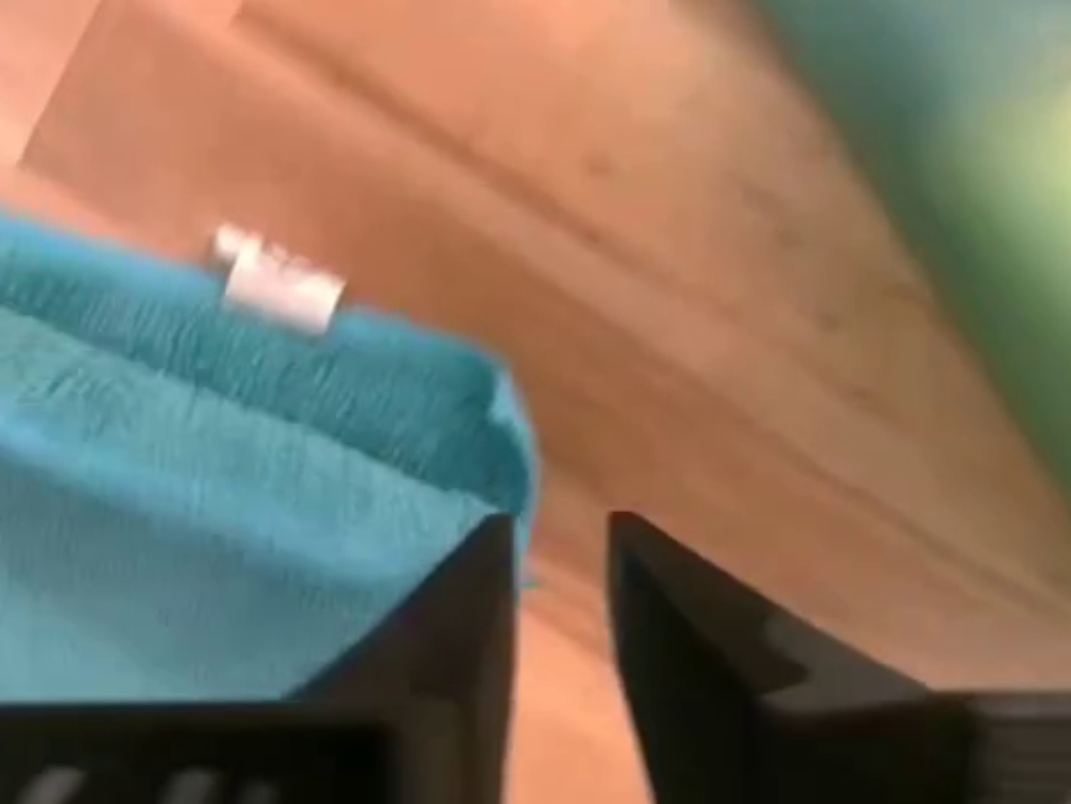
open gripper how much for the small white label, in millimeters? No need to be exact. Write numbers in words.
thirteen millimetres

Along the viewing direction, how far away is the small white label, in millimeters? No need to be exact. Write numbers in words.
one hundred forty-five millimetres

